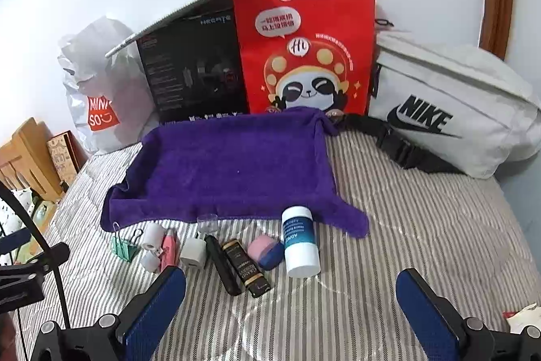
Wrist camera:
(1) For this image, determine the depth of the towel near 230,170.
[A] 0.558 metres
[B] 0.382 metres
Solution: B
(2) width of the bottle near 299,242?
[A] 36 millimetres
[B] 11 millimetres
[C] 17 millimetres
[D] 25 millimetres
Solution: A
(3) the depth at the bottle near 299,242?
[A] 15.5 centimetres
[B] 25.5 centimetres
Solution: B
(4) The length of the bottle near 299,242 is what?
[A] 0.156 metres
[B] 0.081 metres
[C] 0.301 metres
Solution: B
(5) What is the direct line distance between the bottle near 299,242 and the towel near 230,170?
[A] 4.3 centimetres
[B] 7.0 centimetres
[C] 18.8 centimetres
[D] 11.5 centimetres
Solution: C
